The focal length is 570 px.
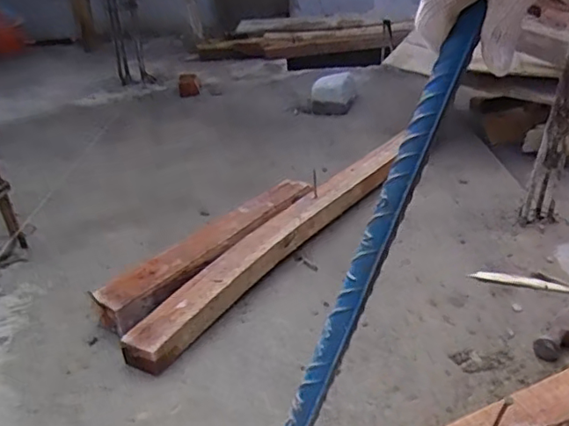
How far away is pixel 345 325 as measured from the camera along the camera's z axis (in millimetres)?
410

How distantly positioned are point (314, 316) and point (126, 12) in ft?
5.520

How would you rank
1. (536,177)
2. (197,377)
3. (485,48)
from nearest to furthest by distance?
(485,48) < (197,377) < (536,177)

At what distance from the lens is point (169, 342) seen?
721 millimetres

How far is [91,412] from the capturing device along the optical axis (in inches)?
26.65

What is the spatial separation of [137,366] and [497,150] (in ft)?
2.985

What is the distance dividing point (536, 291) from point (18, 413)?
679mm

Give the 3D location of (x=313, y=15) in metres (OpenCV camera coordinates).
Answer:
(0.134, -0.908, 2.598)

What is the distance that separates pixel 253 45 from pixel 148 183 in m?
1.172

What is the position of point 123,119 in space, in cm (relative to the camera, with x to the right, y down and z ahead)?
(-46.7, -27.2, 168.3)

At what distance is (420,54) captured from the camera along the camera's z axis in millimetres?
1261

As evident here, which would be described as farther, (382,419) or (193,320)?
(193,320)

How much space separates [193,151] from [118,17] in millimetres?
995

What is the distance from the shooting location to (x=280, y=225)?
0.943 metres

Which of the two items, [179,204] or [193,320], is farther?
[179,204]

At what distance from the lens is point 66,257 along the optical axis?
3.360ft

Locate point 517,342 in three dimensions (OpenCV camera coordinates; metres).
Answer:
(0.291, 0.163, 0.699)

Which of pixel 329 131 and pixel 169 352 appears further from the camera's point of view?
pixel 329 131

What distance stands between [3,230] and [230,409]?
65.5cm

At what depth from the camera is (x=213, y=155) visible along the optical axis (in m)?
1.372

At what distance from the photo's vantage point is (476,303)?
77.8 centimetres

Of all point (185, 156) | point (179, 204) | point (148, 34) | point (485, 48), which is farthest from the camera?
point (148, 34)

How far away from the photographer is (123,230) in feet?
3.562
